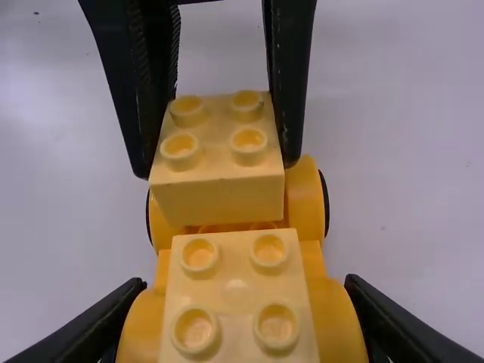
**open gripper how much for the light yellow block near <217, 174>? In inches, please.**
1.3 in

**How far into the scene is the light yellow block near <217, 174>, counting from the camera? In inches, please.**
2.8 in

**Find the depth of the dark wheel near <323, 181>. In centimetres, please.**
10.5 cm

